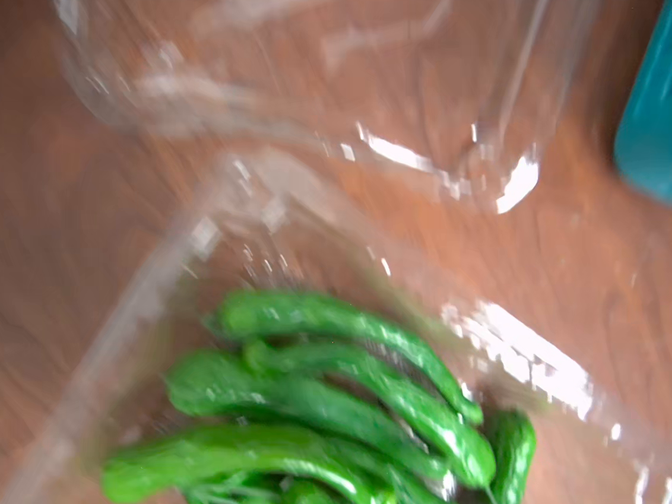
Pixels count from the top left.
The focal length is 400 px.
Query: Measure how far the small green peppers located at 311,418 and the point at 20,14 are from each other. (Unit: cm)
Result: About 16.8 centimetres, straight-line.
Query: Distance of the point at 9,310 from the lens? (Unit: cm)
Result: About 14.2 centimetres from the camera.
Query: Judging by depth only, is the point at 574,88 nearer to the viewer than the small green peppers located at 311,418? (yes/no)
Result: no
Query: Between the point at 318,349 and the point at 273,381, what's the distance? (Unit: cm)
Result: It's about 1.8 centimetres.
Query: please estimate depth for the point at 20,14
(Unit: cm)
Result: I'd estimate 14.3 centimetres.
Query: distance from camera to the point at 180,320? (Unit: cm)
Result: Around 15.0 centimetres.
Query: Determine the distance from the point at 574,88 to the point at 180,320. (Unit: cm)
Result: approx 18.0 centimetres
